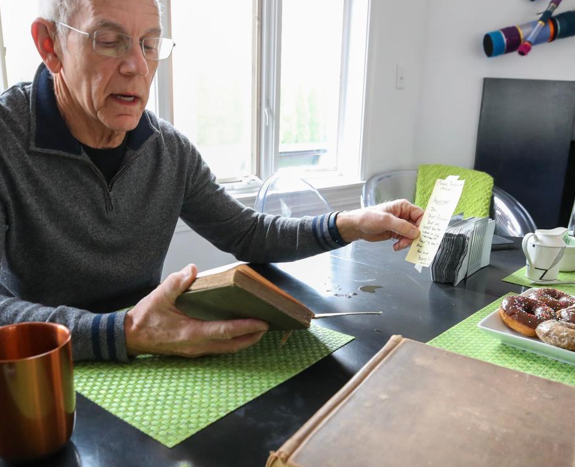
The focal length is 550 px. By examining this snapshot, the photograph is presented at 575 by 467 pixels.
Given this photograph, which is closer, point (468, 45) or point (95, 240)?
point (95, 240)

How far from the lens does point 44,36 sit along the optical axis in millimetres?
1116

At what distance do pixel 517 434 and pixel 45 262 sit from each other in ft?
3.11

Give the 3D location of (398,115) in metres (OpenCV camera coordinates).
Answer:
(0.65, -0.69, 3.23)

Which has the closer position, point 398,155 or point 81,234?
point 81,234

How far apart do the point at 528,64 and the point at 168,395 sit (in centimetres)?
289

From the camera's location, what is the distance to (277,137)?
2680 millimetres

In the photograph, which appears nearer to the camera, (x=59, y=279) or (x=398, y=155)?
(x=59, y=279)

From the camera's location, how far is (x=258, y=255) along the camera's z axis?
4.42 feet

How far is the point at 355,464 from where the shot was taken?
0.48 m

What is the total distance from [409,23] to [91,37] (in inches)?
96.6

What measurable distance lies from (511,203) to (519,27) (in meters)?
1.03

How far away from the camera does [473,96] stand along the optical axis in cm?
316

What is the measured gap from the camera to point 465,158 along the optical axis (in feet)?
10.7

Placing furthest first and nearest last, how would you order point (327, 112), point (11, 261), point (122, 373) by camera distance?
point (327, 112) → point (11, 261) → point (122, 373)

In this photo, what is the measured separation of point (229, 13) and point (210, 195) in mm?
1342

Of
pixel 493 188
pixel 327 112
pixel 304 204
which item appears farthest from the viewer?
pixel 327 112

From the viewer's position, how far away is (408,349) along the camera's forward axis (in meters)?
0.71

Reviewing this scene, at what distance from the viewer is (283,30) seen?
2673 mm

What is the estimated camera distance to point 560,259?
1.19 m

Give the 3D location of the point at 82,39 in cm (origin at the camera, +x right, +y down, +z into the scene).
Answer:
(-40, -38, 107)

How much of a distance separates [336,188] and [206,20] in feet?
3.45

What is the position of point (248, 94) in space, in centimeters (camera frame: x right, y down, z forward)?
(-18, -65, 259)
